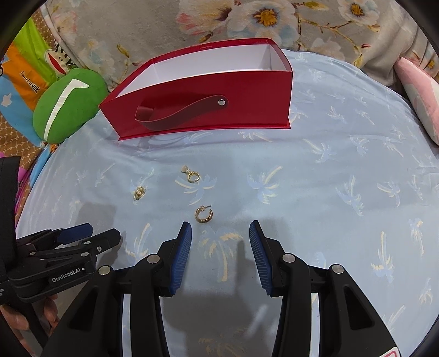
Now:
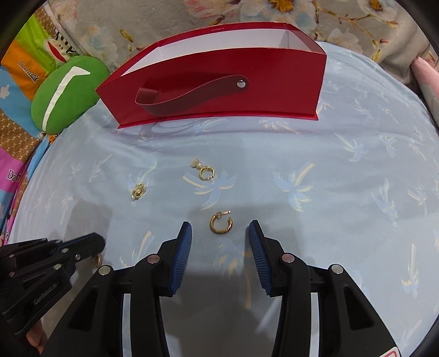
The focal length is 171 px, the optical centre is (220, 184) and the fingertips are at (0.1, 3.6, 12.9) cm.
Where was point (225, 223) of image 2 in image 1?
[207, 214]
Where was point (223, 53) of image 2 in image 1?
[207, 77]
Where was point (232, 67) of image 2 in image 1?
[214, 89]
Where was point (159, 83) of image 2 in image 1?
[154, 101]
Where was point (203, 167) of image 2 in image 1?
[190, 172]
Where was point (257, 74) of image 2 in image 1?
[235, 93]
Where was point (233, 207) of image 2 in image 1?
[214, 202]
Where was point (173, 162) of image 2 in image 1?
[167, 169]
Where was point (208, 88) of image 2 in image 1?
[195, 107]
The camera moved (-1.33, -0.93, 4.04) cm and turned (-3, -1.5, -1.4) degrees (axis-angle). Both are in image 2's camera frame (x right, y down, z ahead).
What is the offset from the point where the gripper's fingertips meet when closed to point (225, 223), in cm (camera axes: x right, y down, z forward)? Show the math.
Match in image 1: (207, 214)
Lens distortion: too large to triangulate
Depth by eye ≈ 13.4 cm
Right of the camera = (x − centre x) × depth ÷ focal length = (225 − 220) × 13.4 ÷ 171 = 0.4 cm
Down from the camera = (y − centre y) × depth ÷ focal length = (223 − 184) × 13.4 ÷ 171 = 3.1 cm
Offset = (right, down, depth) − fingertips = (0.4, 3.1, 13.4) − (0.1, 3.6, 12.9) = (0.3, -0.5, 0.5) cm
Between the fingers? maybe
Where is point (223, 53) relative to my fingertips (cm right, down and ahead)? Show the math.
Match in image 1: (207, 77)
Lens distortion: too large to triangulate
Depth by eye ≈ 13.9 cm
Right of the camera ≈ 0.3 cm
Down from the camera ≈ -13.6 cm
Offset = (right, down, depth) − fingertips = (0.3, -13.6, 13.9) − (0.1, 3.6, 12.9) = (0.2, -17.2, 1.0) cm
Between the fingers? no
